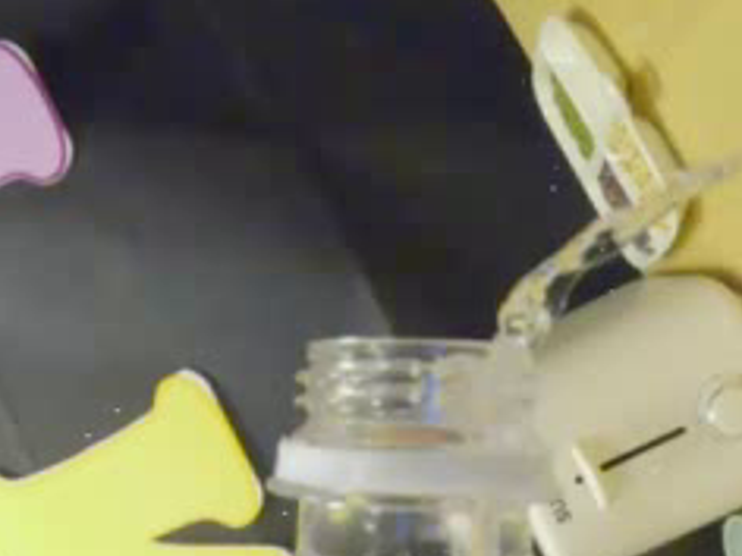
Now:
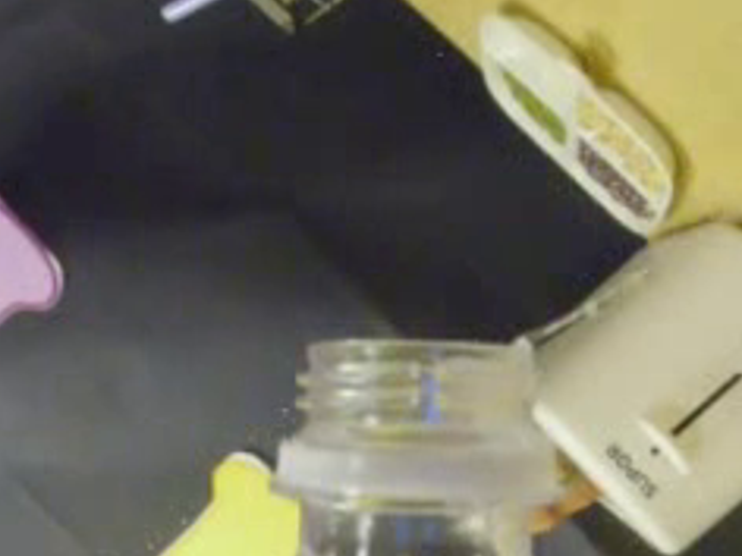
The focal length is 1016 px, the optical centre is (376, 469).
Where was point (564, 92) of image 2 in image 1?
[602, 110]
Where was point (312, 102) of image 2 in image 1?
[359, 52]
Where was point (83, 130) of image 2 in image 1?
[134, 24]
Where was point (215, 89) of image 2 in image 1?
[271, 17]
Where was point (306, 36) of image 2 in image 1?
out of view
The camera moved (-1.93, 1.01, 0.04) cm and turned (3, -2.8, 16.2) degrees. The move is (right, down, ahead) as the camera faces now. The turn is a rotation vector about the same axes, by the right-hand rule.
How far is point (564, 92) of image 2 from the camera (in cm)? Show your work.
Same point in image 1: (602, 110)
Lens distortion: too large to triangulate
Depth: about 54.5 cm
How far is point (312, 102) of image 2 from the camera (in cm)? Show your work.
Same point in image 1: (359, 52)
Lens distortion: too large to triangulate
Depth: about 74.9 cm
